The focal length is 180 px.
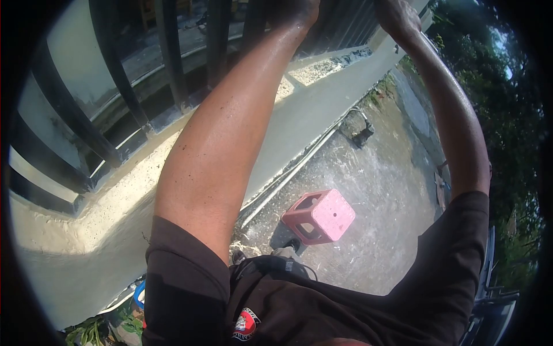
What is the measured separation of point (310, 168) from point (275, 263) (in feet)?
4.406

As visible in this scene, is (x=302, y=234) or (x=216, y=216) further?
(x=302, y=234)

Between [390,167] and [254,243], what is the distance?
2013 mm

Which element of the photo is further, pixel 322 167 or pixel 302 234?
pixel 322 167

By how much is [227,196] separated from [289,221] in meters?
1.304

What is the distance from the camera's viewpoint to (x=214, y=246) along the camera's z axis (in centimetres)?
12.3

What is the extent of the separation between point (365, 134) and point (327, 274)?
1.577m

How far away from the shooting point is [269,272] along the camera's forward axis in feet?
1.425

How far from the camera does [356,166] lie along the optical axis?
1910 mm

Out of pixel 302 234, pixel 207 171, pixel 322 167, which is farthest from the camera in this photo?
pixel 322 167

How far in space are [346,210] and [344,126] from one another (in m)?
1.276

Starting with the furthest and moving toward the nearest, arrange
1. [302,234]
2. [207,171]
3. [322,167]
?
[322,167] > [302,234] > [207,171]

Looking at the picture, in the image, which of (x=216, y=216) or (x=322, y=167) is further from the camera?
(x=322, y=167)

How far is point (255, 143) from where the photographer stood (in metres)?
0.162

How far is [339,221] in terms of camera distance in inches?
45.26

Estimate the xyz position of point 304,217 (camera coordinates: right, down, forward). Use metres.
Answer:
(0.156, 0.280, 1.173)

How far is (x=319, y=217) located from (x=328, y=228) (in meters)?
0.106

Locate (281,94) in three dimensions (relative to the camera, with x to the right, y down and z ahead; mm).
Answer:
(1, -162, 326)

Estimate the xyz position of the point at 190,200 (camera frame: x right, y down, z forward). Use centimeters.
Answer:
(-6.8, 1.9, 12.0)

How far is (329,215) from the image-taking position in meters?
1.141

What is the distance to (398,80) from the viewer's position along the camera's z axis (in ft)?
9.784

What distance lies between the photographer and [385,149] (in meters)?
2.211

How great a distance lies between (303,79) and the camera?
361 millimetres
